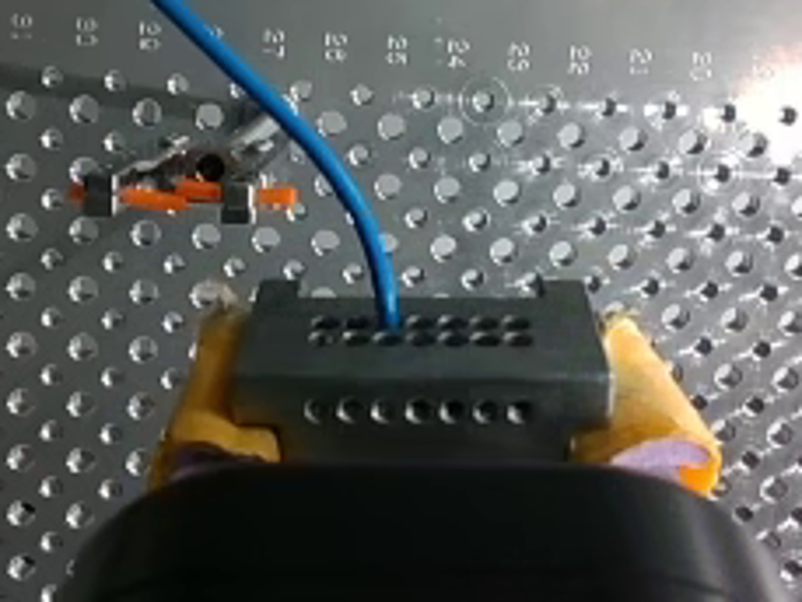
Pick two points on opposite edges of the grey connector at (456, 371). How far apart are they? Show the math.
Physical size ~ 4.2 cm
Opposite edges: (232, 371), (607, 371)
Size in pixels = 607 - 232 = 375 px
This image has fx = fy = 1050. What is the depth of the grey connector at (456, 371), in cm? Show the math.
Distance = focal length * physical size / size in pixels = 1050 * 4.2 / 375 = 11.8 cm
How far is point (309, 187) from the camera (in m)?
0.348
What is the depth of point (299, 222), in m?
0.350
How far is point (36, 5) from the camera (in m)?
0.336
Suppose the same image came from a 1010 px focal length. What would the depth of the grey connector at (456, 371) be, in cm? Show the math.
Distance = focal length * physical size / size in pixels = 1010 * 4.2 / 375 = 11.3 cm
